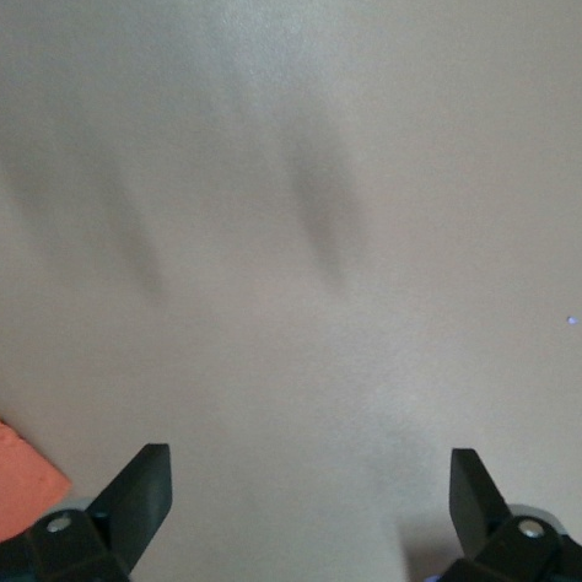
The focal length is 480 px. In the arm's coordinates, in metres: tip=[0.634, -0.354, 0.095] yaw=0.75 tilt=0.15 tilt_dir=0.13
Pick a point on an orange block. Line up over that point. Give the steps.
Orange block: pixel (0, 484)
Where the gripper would land: (301, 375)
Gap right in the image: about -0.152 m
Gap up in the image: about -0.043 m
Image right, in the arm's axes = (cos(yaw), sin(yaw)) = (cos(0.75), sin(0.75)) = (0.732, 0.682)
Image up, in the arm's axes = (-sin(yaw), cos(yaw)) = (-0.682, 0.732)
Move = gap right * image right + gap up * image up = -0.152 * (0.732, 0.682) + (-0.043) * (-0.682, 0.732) = (-0.082, -0.135) m
Target = tip + move = (0.634, -0.354) + (-0.082, -0.135) = (0.552, -0.489) m
Distance to move = sqrt((-0.082)^2 + (-0.135)^2) = 0.158 m
Lined up already (within 0.02 m)? 0.158 >= 0.02, so no
